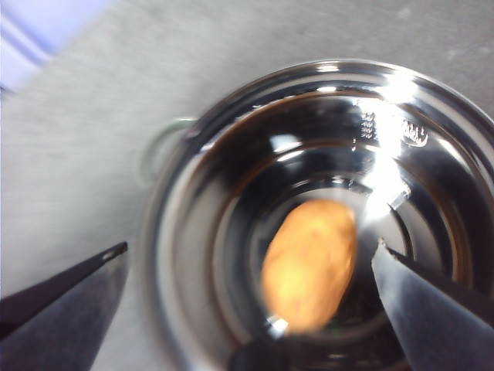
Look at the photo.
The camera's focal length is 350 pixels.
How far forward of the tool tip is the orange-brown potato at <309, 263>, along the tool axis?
7.6 centimeters
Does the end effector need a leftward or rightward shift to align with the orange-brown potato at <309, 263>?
right
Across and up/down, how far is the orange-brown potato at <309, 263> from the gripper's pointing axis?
right 3.6 centimeters and down 5.7 centimeters
